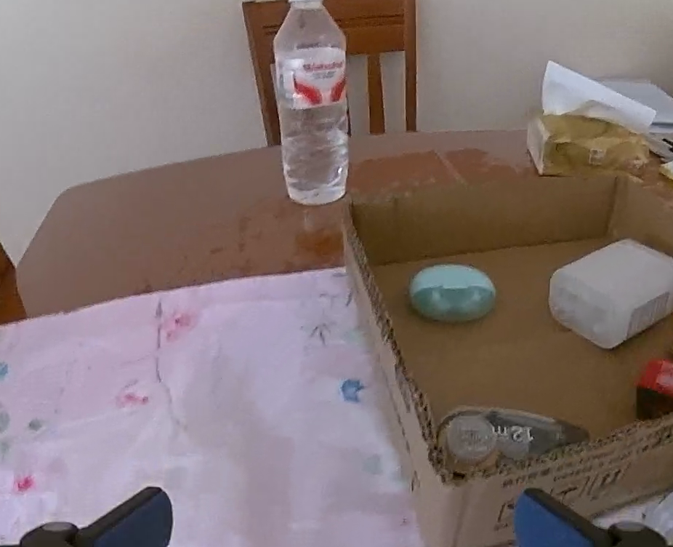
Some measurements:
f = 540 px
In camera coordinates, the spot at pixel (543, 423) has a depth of 27 centimetres.
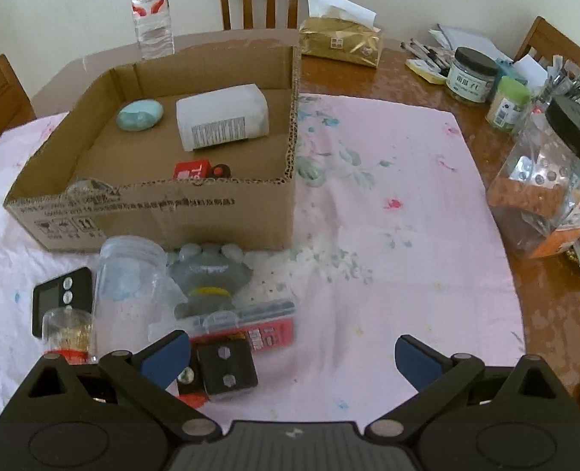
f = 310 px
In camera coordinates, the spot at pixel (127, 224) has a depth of 22 centimetres.
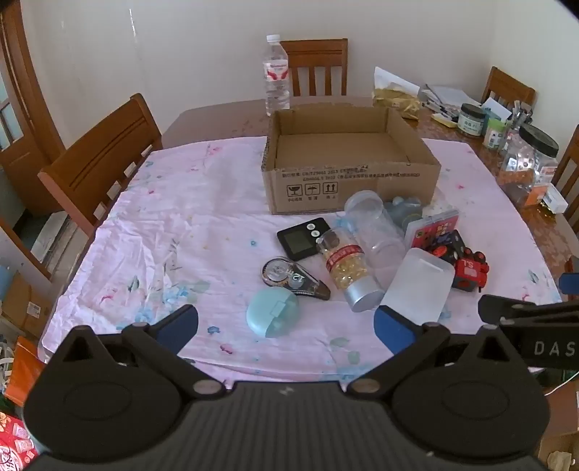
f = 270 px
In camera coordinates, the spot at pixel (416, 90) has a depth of 53 centimetres.
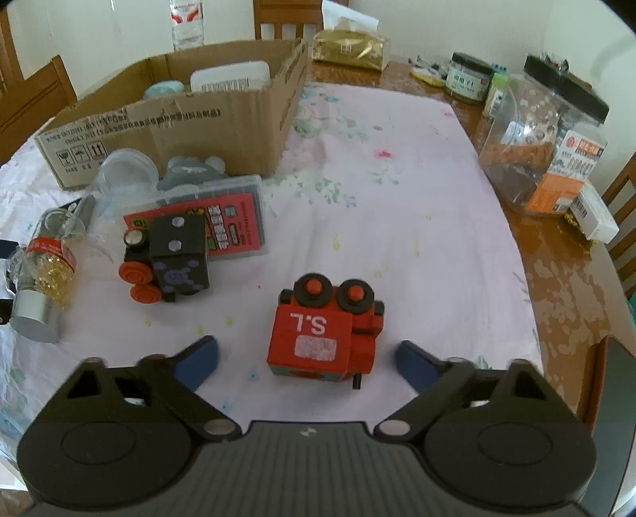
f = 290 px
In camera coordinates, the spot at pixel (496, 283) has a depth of 18 centimetres.
